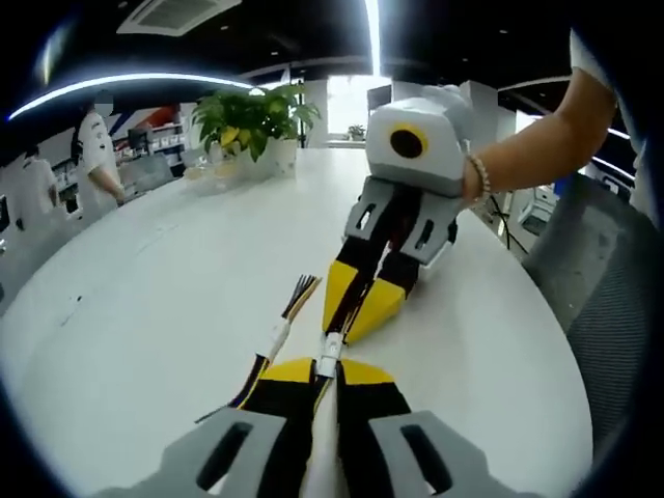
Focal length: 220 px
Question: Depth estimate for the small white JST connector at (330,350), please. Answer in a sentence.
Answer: The camera is 129 mm from the small white JST connector at (330,350).

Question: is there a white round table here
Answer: Yes.

